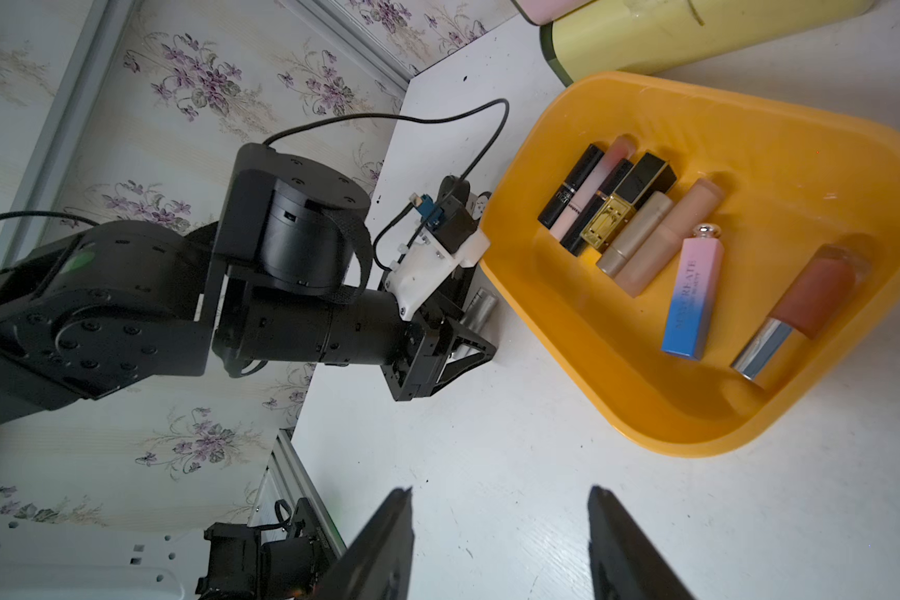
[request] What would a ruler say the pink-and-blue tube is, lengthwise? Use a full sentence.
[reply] Based on the photo, the length of the pink-and-blue tube is estimated at 0.081m.
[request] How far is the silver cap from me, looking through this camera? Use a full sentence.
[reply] Relative to the camera, the silver cap sits at a depth of 0.182m.
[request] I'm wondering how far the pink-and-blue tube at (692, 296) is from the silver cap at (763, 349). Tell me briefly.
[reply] Straight-line distance, the silver cap to the pink-and-blue tube: 0.045m.
